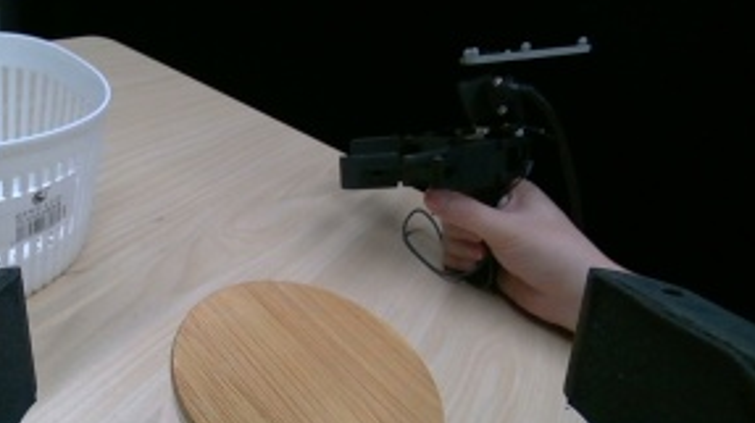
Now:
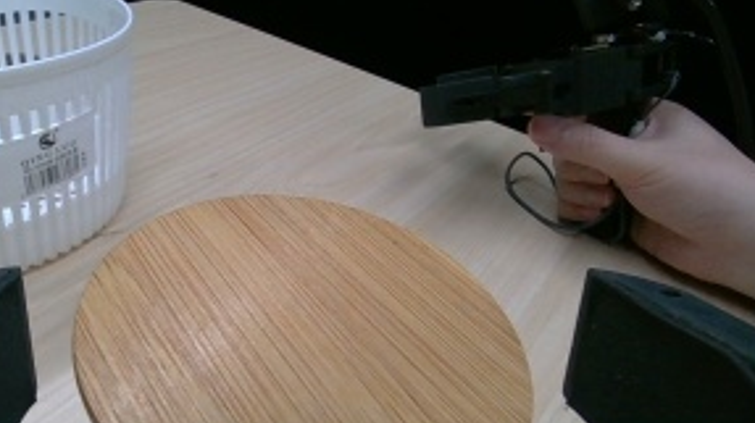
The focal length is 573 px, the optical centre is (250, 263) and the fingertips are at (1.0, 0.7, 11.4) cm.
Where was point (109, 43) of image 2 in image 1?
[95, 116]
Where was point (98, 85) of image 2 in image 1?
[83, 150]
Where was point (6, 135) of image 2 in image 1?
[7, 193]
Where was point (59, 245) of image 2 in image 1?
[34, 284]
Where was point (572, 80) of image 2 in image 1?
[457, 164]
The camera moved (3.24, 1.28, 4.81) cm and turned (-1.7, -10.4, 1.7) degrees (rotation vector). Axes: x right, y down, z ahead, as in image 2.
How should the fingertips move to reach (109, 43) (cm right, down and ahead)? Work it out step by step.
In image 1: (95, 116)
Lens distortion: small
With the camera's turn undone = (95, 116) rotated by (1.7, 10.4, -1.7) degrees = (197, 106)
Parallax in x = 197 − 109 = 88 px
Pixels from centre = 197 − 250 = -53 px
Depth = (focal length × move right − pixels from centre × move ahead) / parallax = (573 × 3.24 − (-53) × 4.81) / 88 = (1856.52 − (-254.93)) / 88 = 2111.45 / 88 = 24.0 cm
Right of the camera = (x − centre x) × depth / focal length = (109 − 250) × 24.0 / 573 = -5.9 cm
Down from the camera = (y − centre y) × depth / focal length = (43 − 263) × 24.0 / 573 = -9.2 cm
Offset = (right, down, depth) − fingertips = (-5.9, -9.2, 24.0) − (1.0, 0.7, 11.4) = (-6.9, -9.9, 12.6) cm
Is that point where the fingertips would close? no
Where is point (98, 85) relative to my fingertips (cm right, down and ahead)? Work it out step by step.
In image 1: (83, 150)
Lens distortion: small
With the camera's turn undone = (83, 150) rotated by (1.7, 10.4, -1.7) degrees = (187, 140)
Parallax in x = 187 − 98 = 89 px
Pixels from centre = 187 − 250 = -63 px
Depth = (focal length × move right − pixels from centre × move ahead) / parallax = (573 × 3.24 − (-63) × 4.81) / 89 = (1856.52 − (-303.03)) / 89 = 2159.55 / 89 = 24.3 cm
Right of the camera = (x − centre x) × depth / focal length = (98 − 250) × 24.3 / 573 = -6.4 cm
Down from the camera = (y − centre y) × depth / focal length = (85 − 263) × 24.3 / 573 = -7.5 cm
Offset = (right, down, depth) − fingertips = (-6.4, -7.5, 24.3) − (1.0, 0.7, 11.4) = (-7.4, -8.2, 12.9) cm
Is that point where the fingertips would close? no
